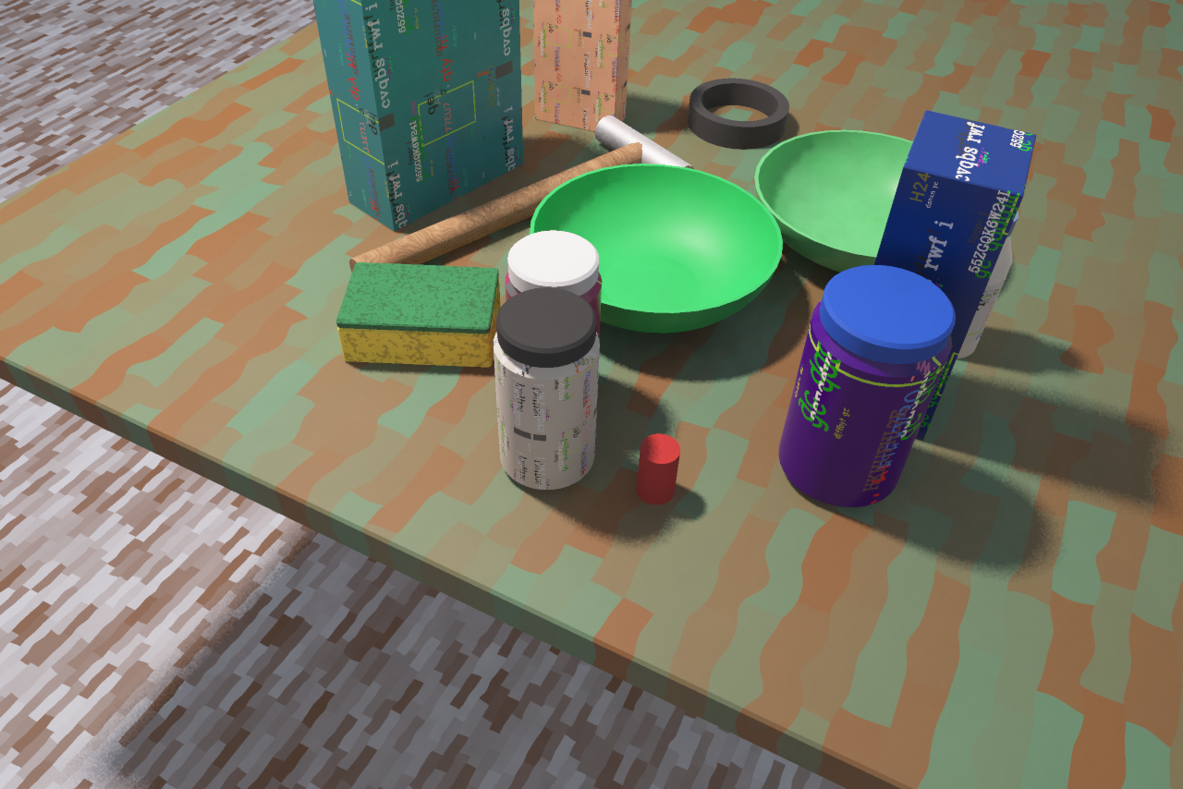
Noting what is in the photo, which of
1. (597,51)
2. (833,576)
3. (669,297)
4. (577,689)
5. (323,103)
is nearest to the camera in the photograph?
(833,576)

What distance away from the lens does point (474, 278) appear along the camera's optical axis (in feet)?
2.302

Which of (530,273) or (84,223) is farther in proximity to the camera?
(84,223)

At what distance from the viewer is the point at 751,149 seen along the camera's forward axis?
3.010 ft

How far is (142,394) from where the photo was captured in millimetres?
662

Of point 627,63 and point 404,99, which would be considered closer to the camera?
point 404,99

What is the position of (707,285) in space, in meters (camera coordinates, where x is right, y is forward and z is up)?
(0.093, 0.758, 0.087)

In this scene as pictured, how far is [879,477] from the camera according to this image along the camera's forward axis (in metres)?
0.584

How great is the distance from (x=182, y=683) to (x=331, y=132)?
0.750 metres

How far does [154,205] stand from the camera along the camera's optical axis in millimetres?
823

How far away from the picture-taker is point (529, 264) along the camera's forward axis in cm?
58.4

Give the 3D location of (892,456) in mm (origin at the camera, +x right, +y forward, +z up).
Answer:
(181, 573, -38)

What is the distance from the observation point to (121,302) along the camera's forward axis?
28.78 inches

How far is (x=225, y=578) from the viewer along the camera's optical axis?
1338 millimetres

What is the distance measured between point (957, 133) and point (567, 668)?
2.961 ft

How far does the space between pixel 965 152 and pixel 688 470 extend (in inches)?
10.05

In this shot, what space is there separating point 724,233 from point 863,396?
28.3 cm
